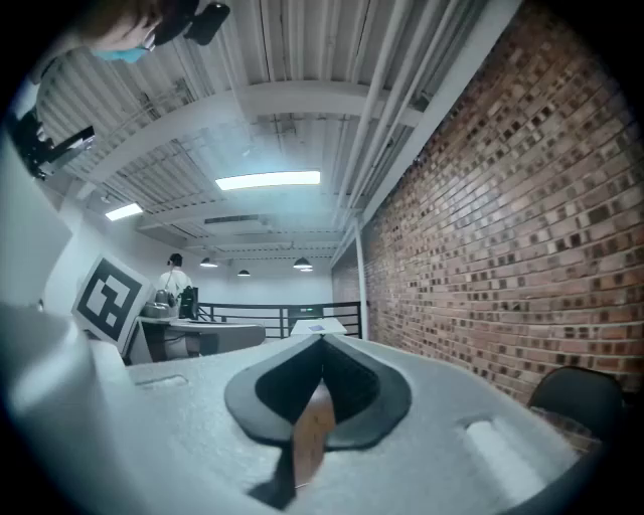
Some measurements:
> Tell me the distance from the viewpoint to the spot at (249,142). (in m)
1.52 m
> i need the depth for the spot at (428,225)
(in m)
1.23 m
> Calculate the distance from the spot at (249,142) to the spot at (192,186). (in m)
1.48 m
